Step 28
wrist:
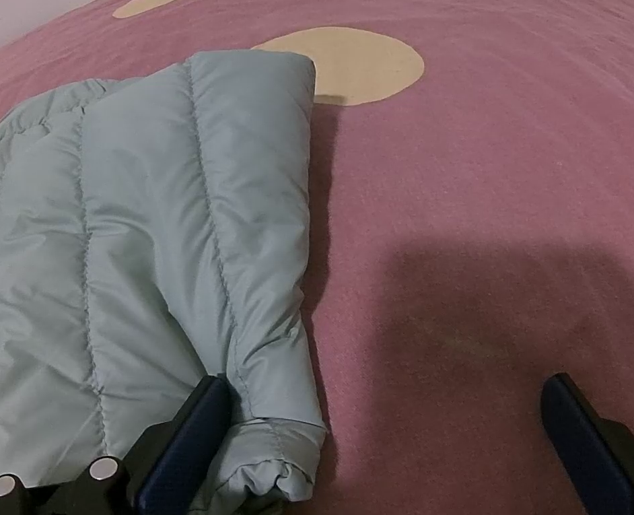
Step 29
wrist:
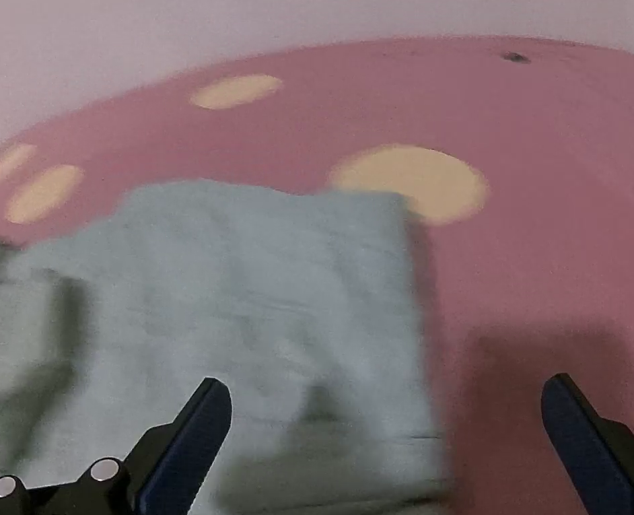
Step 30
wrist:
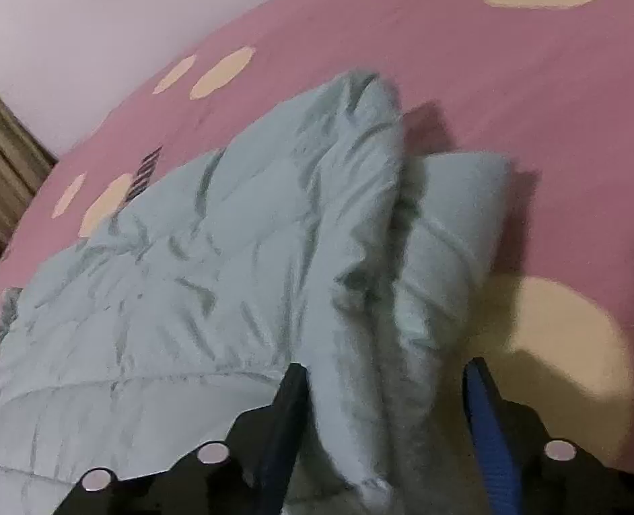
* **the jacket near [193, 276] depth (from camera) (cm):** 19.4
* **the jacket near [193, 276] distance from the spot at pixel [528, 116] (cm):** 18.0
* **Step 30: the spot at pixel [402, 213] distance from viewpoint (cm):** 13.6
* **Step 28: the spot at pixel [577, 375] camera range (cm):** 10.3
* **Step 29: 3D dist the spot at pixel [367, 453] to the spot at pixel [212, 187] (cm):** 20.4
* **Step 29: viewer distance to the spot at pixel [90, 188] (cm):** 38.0
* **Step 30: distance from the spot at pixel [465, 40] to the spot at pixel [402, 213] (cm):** 18.8
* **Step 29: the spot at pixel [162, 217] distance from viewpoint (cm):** 26.0
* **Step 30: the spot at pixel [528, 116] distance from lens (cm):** 17.7
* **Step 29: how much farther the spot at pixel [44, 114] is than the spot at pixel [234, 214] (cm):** 39.4
